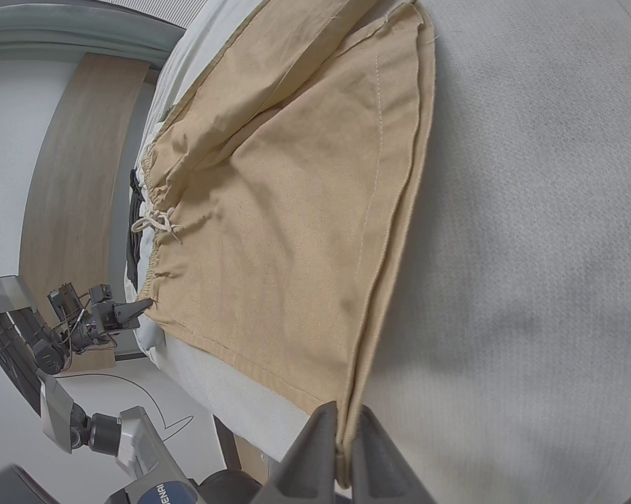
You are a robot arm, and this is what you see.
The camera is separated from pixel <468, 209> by 4 in.
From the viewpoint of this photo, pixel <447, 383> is 4 in away.
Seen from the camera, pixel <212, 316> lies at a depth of 10 in.
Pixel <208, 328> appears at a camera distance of 10 in.
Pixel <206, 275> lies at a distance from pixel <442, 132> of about 10 in.
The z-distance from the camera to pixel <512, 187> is 3 in.
